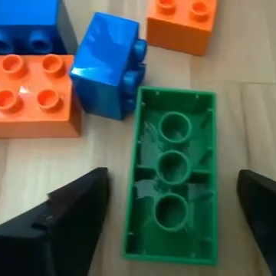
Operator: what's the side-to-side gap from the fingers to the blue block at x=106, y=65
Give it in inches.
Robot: Probably 1.0 inches to the left.
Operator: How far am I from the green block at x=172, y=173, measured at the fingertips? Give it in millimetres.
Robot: The fingertips are 20 millimetres from the green block at x=172, y=173.
